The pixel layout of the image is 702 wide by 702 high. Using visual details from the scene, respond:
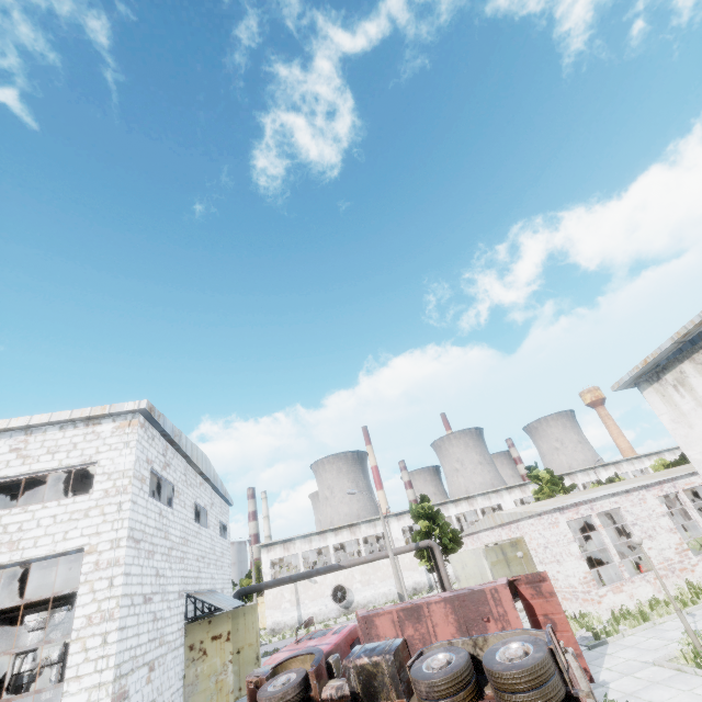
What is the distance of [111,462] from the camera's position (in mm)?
11586

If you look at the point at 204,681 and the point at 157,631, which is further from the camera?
the point at 204,681

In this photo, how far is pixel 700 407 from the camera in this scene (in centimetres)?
1069

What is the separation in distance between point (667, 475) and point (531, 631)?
2337 centimetres

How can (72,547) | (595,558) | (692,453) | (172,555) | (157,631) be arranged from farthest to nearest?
(595,558) > (172,555) > (157,631) > (692,453) > (72,547)

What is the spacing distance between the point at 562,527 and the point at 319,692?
52.7 feet

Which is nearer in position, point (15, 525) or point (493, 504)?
point (15, 525)

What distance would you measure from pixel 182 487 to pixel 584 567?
20488 mm

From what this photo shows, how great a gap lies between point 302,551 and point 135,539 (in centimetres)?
4064

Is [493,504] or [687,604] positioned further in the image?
[493,504]

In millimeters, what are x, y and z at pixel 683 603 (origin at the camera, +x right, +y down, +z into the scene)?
(14886, 11306, 15695)

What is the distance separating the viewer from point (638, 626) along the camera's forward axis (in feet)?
47.2

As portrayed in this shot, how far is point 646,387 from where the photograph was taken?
12.2 meters

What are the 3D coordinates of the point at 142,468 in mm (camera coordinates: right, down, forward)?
(-7279, 4107, 12227)

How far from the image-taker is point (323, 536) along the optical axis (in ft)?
155

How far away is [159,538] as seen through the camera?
1301cm

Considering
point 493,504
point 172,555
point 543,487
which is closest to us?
point 172,555

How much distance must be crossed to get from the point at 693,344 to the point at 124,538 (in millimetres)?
18116

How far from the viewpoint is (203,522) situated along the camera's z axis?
20.4 metres

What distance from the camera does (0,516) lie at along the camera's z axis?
10.4 m

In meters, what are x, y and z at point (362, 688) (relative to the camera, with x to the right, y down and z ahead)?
(0.26, 7.58, 7.89)

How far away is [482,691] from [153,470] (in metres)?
12.1

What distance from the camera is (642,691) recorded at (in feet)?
32.6
